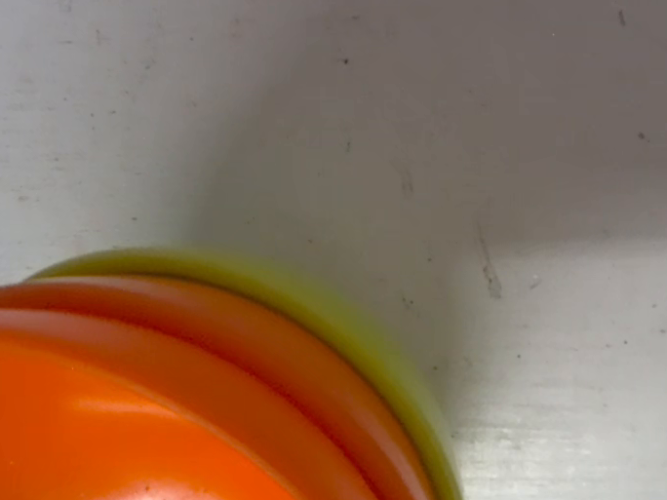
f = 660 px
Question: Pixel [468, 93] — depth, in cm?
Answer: Maybe 15.1 centimeters.

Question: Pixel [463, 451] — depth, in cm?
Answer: Maybe 16.7 centimeters.

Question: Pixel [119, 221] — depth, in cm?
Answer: Maybe 18.3 centimeters.

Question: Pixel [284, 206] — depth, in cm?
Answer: Maybe 16.9 centimeters.

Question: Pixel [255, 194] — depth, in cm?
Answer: Maybe 17.0 centimeters.

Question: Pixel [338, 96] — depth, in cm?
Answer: Maybe 16.0 centimeters.

